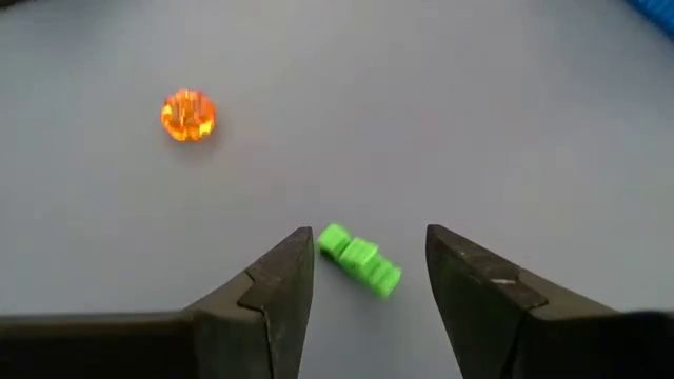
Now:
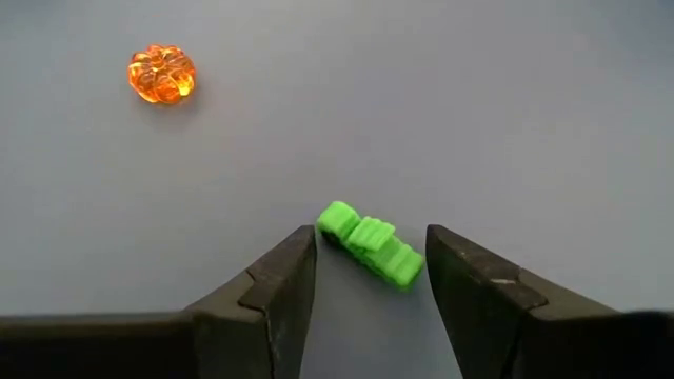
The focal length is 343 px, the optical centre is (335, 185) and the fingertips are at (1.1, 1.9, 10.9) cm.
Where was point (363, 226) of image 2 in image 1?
[353, 246]
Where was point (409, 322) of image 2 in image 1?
[393, 328]
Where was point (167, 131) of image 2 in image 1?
[191, 163]
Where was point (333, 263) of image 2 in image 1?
[328, 273]
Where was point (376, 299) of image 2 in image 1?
[363, 306]
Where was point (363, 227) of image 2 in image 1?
[353, 247]
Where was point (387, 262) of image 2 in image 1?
[371, 276]
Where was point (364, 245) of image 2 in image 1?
[353, 261]
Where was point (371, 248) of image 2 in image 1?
[359, 264]
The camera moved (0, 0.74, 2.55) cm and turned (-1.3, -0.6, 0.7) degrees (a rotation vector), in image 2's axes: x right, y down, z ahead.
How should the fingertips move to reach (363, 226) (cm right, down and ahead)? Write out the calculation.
Match in image 1: (353, 246)
Lens distortion: small
With the camera's turn undone = (353, 246) rotated by (1.3, 0.6, -0.7) degrees = (357, 238)
Shift in y = 238 - 226 = 12 px
Pixels from centre = 238 - 185 = 53 px
Depth = (focal length * move down - pixels from centre * move ahead) / shift = (343 * 0.74 - 53 * 2.55) / 12 = (253.82 - 135.15) / 12 = 118.67 / 12 = 9.9 cm
Right of the camera = (x - centre x) * depth / focal length = (363 - 335) * 9.9 / 343 = 0.8 cm
Down from the camera = (y - centre y) * depth / focal length = (226 - 185) * 9.9 / 343 = 1.2 cm
From the fingertips = (right, down, depth) - fingertips = (0.8, 1.2, 9.9) - (1.1, 1.9, 10.9) = (-0.3, -0.7, -1.0) cm
Between the fingers? yes
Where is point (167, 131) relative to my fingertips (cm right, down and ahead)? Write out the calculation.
Match in image 1: (191, 163)
Lens distortion: small
With the camera's turn undone = (191, 163) rotated by (1.3, 0.6, -0.7) degrees = (195, 157)
Shift in x = 195 - 167 = 28 px
Pixels from centre = 195 - 335 = -140 px
Depth = (focal length * move right - pixels from centre * move ahead) / shift = (343 * 0 - (-140) * 2.55) / 28 = (0 - (-357)) / 28 = 357 / 28 = 12.8 cm
Right of the camera = (x - centre x) * depth / focal length = (167 - 335) * 12.8 / 343 = -6.3 cm
Down from the camera = (y - centre y) * depth / focal length = (131 - 185) * 12.8 / 343 = -2.0 cm
From the fingertips = (right, down, depth) - fingertips = (-6.3, -2.0, 12.8) - (1.1, 1.9, 10.9) = (-7.4, -3.9, 1.9) cm
Between the fingers? no
